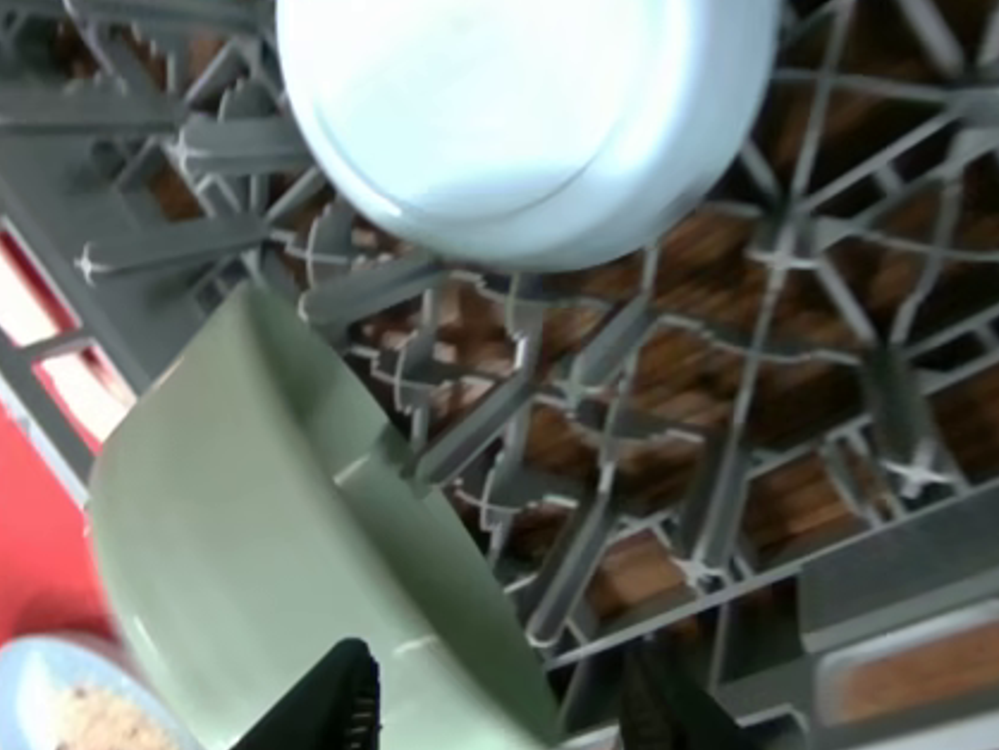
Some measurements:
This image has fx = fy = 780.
| L/R of the dishwasher rack at (983, 572) w.r.t. gripper | Right. |
| end effector to the dishwasher rack at (983, 572) axial | 4in. |
